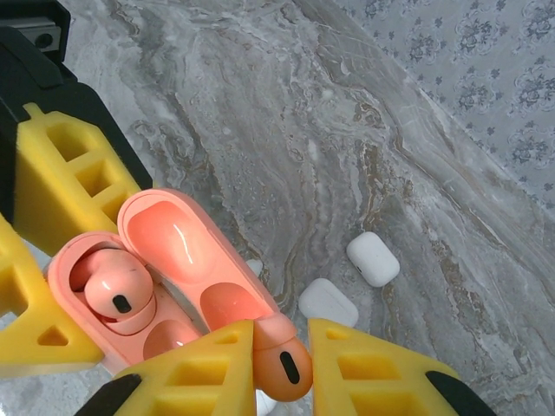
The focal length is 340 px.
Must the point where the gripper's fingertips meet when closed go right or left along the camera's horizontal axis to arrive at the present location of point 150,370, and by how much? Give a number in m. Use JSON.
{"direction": "left", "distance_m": 0.026}

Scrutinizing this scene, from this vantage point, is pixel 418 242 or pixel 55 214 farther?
pixel 418 242

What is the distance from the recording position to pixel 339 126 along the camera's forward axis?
478 millimetres

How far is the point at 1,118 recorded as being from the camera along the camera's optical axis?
9.0cm

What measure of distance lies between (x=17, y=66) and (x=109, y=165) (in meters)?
0.038

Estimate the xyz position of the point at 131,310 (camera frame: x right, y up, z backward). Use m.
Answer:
(-0.036, -0.025, -0.083)

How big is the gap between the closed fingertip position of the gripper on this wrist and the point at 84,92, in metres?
0.095

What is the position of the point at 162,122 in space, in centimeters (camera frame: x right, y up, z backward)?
(-14.2, 10.5, -41.3)

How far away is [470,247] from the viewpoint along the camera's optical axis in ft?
1.424

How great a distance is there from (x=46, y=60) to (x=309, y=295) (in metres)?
0.290

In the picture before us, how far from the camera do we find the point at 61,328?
0.081 metres

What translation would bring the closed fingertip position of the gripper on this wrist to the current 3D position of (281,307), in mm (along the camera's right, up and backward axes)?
(2, -65, -252)

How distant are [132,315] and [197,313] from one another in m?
0.017

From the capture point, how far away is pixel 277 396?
83mm

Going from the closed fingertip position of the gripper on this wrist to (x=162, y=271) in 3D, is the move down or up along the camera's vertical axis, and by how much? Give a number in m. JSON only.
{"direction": "up", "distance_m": 0.019}

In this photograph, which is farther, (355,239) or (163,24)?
(163,24)

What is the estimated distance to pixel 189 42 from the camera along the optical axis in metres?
0.484

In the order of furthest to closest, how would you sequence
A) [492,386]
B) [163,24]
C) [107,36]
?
[163,24], [107,36], [492,386]

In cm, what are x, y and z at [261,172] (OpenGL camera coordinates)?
(-2.1, 4.4, -41.3)

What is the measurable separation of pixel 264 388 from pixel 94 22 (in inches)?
21.36

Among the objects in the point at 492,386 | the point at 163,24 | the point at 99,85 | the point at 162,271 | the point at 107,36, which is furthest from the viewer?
the point at 163,24

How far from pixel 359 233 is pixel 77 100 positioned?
348 millimetres

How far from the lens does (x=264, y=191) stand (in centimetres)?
40.2

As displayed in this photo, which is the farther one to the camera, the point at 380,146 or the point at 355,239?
the point at 380,146

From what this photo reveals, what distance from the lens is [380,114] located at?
1.666 ft

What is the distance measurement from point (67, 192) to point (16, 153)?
0.72 inches

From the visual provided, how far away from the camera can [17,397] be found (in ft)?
0.873
